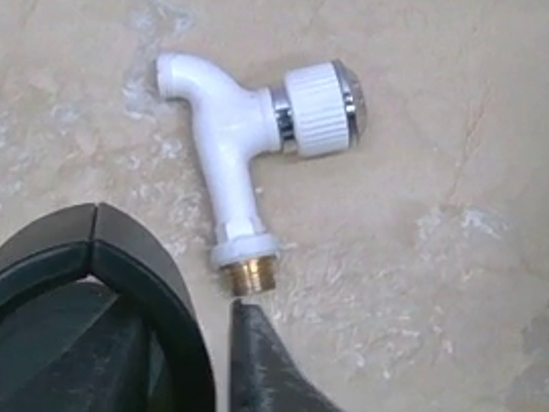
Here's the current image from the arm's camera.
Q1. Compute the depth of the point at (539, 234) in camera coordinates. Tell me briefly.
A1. Maybe 40.1 cm.

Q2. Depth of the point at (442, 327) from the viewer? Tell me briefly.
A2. It's about 38.8 cm away.

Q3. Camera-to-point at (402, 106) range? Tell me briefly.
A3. 40.0 cm from the camera.

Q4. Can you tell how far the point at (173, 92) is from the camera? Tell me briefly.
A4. I'd estimate 37.2 cm.

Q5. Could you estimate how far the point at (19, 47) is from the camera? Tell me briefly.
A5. 37.6 cm or so.

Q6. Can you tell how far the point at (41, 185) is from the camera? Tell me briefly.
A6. Roughly 36.9 cm.

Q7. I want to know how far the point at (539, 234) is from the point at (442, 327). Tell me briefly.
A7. Roughly 6.3 cm in a straight line.

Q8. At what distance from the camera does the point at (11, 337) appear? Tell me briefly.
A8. Somewhere near 13.6 cm.

